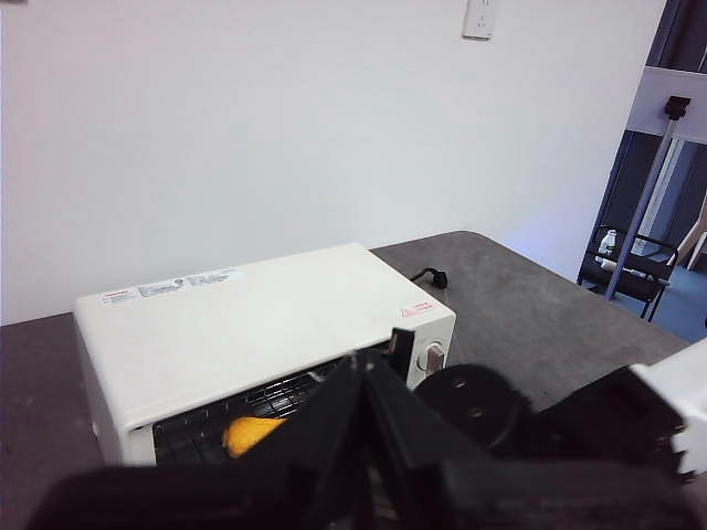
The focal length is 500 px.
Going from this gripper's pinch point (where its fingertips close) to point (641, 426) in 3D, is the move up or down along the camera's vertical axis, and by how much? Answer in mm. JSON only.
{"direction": "down", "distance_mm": 58}

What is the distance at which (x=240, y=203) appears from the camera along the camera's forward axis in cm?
91.2

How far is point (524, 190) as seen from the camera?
1382 millimetres

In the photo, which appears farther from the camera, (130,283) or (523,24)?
(523,24)

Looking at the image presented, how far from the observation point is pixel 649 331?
957mm

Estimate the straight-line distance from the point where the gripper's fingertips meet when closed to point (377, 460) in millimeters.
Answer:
24

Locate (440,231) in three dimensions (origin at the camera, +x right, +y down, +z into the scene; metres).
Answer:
(0.196, -0.087, 1.264)

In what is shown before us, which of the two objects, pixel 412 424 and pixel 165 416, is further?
pixel 165 416

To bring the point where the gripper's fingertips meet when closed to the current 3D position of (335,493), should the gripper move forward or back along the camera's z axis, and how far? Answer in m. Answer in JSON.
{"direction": "back", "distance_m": 0.038}

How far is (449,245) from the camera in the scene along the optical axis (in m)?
1.201

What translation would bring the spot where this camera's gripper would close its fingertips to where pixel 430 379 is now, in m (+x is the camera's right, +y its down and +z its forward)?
(0.038, 0.036, 0.168)

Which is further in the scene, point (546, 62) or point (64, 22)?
point (546, 62)

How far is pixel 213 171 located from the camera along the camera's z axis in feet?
2.807

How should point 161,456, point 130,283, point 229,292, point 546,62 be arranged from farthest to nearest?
point 546,62, point 130,283, point 229,292, point 161,456

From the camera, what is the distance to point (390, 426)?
8.9cm

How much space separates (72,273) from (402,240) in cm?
69.1

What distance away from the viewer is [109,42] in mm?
685

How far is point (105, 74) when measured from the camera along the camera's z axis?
700mm

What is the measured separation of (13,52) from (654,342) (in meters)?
1.101

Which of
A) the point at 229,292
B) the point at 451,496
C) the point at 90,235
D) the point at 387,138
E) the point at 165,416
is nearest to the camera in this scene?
the point at 451,496

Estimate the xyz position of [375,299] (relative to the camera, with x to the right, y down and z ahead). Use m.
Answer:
(0.014, 0.039, 0.571)

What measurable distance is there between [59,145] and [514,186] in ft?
3.449

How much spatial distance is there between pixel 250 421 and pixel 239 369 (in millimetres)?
60

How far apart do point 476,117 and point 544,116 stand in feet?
0.808

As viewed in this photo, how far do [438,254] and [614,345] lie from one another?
408mm

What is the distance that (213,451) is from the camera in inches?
18.28

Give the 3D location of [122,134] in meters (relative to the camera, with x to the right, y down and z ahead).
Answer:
(-0.357, -0.196, 0.748)
